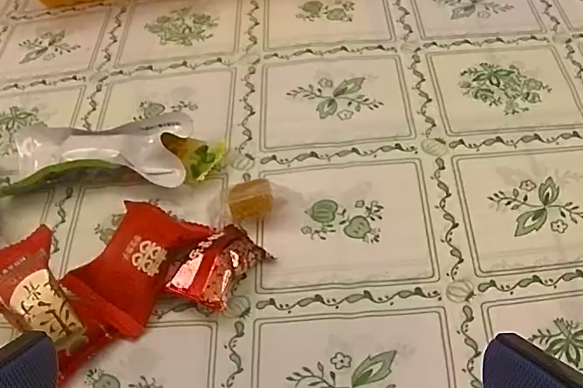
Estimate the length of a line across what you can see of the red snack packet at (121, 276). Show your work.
Actual span ≈ 6.1 cm
Edge pixels: (93, 317), (167, 212)
Apparent span = √((167 − 93)² + (317 − 212)²) = 128 px
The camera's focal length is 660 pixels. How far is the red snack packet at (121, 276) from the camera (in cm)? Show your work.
Distance = focal length × actual span / apparent span = 660 × 6.1 / 128 = 31.5 cm
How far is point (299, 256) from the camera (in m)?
0.309
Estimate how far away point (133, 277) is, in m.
0.291
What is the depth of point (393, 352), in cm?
26.9
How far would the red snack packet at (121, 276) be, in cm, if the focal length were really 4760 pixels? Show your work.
Distance = focal length × actual span / apparent span = 4760 × 6.1 / 128 = 226.8 cm
